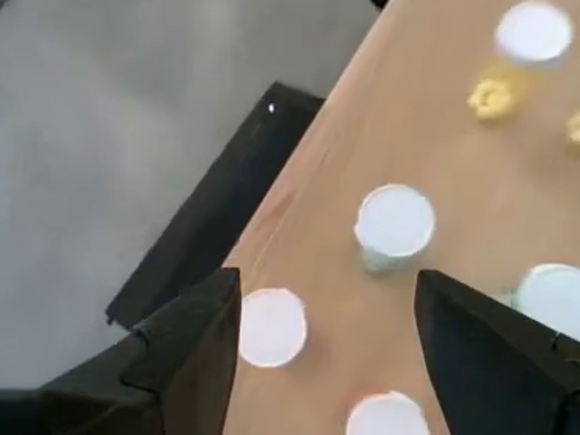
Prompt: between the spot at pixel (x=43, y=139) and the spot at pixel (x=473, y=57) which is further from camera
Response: the spot at pixel (x=43, y=139)

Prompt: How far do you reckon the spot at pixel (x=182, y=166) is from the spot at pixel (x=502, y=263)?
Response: 1.11 meters

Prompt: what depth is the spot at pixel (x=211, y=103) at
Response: 1.30 meters

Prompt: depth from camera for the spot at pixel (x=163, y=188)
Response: 1.25 meters

